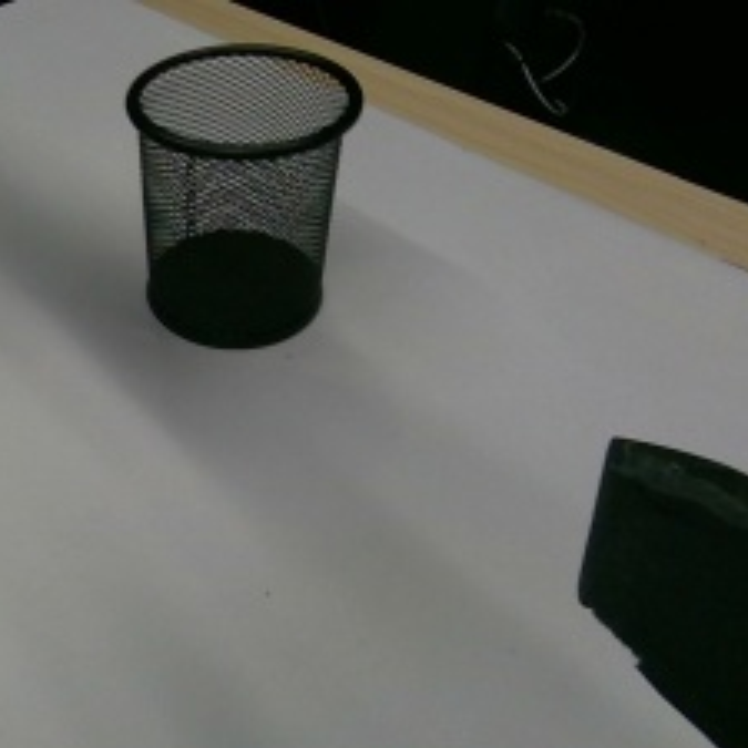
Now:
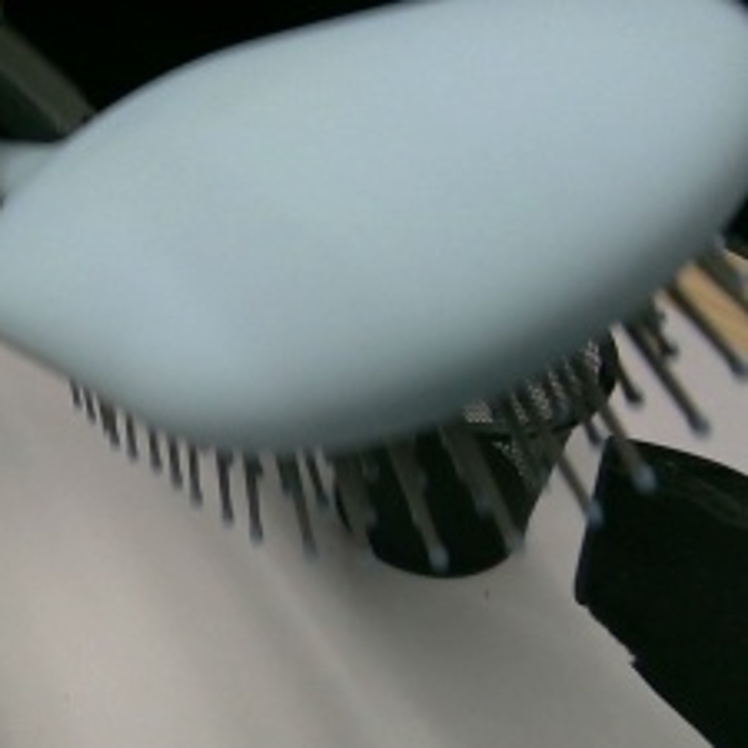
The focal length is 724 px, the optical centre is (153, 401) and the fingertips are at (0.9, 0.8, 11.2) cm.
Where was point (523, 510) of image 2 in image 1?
[314, 279]
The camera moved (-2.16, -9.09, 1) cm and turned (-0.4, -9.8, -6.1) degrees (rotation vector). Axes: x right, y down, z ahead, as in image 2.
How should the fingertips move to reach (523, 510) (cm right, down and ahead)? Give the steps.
Same point in image 1: (314, 279)
Lens distortion: small
Without the rotation = (314, 279) rotated by (0.4, 9.8, 6.1) degrees = (464, 292)
Parallax in y = 292 - 510 = -218 px
Pixels from centre = 292 - 401 = -109 px
Depth = (focal length * move down - pixels from centre * move ahead) / parallax = (724 * (-9.09) - (-109) * 1) / (-218) = (-6581.16 - (-109)) / (-218) = -6472.16 / (-218) = 29.7 cm
Right of the camera = (x - centre x) * depth / focal length = (523 - 153) * 29.7 / 724 = 15.2 cm
Down from the camera = (y - centre y) * depth / focal length = (510 - 401) * 29.7 / 724 = 4.5 cm
Offset = (right, down, depth) - fingertips = (15.2, 4.5, 29.7) - (0.9, 0.8, 11.2) = (14.3, 3.7, 18.5) cm
Between the fingers? no
